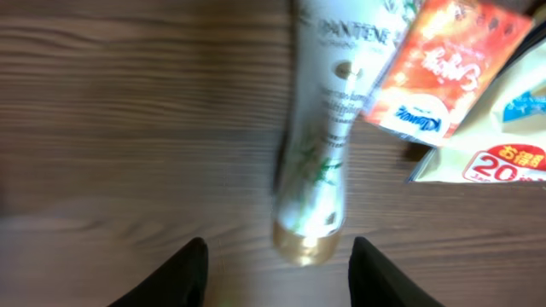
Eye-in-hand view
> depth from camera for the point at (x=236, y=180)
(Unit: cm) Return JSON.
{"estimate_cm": 21}
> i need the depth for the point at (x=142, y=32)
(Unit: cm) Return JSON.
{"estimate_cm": 16}
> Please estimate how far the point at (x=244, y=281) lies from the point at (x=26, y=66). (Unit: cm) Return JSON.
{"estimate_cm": 25}
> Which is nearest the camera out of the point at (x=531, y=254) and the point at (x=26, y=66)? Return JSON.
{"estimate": "point at (x=26, y=66)"}
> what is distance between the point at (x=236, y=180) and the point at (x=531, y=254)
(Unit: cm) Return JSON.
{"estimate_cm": 27}
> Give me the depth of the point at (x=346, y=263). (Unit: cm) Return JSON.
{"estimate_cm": 26}
